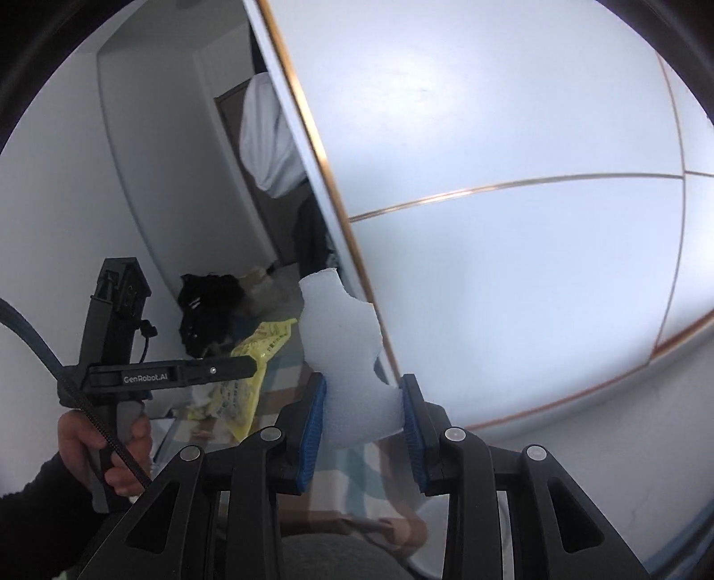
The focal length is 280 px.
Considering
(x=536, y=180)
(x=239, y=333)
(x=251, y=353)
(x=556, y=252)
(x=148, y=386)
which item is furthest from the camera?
(x=239, y=333)

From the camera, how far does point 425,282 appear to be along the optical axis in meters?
0.422

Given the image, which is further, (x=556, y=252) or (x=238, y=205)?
(x=238, y=205)

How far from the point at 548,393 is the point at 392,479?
43.1cm

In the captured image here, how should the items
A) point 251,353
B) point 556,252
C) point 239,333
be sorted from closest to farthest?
point 251,353
point 556,252
point 239,333

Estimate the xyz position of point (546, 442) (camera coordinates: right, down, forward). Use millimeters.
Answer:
(511, 370, 580)

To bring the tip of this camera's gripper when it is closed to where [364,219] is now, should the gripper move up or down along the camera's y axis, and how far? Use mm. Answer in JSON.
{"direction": "up", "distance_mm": 165}

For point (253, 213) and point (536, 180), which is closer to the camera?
point (536, 180)

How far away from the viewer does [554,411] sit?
0.582m

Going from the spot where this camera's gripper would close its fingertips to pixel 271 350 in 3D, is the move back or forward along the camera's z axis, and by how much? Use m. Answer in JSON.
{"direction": "forward", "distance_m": 0.101}

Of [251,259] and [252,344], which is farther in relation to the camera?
[251,259]

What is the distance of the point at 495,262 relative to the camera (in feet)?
1.295

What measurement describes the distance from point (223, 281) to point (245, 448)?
5.618 ft

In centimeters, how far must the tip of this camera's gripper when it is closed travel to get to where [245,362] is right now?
13.1

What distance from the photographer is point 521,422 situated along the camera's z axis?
60.5 cm

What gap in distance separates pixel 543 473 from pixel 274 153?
0.651 meters

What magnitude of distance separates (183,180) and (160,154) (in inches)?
12.12

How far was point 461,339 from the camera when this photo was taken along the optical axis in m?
0.477

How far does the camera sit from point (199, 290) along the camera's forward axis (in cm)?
142.3

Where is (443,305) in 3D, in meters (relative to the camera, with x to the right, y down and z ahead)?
(0.132, -0.007, 0.443)

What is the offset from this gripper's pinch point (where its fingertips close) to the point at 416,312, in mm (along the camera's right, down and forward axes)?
(86, -32, 324)

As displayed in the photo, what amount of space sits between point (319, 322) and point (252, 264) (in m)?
2.562

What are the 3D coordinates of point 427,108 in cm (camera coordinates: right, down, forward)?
(8.5, -26.6, 28.5)

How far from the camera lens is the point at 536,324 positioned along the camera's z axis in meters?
0.450

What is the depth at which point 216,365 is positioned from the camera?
19.2 cm

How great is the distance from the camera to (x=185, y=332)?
4.181 feet

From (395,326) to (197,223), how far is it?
1.930 m
